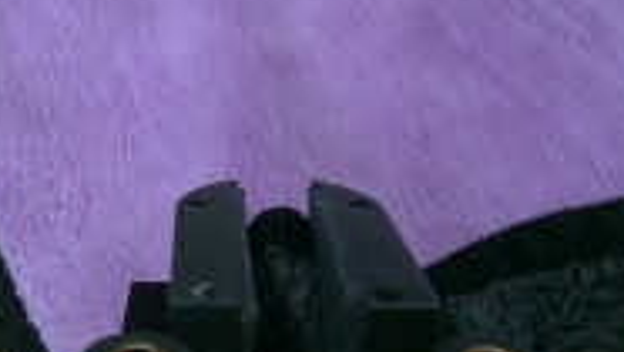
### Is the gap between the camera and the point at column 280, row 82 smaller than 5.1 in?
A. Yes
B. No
B.

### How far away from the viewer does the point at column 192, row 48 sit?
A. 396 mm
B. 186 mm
B.

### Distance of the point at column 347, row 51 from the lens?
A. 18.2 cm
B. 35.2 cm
A.

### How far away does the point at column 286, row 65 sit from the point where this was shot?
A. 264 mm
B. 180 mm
B.

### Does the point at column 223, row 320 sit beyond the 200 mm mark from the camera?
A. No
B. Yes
A.

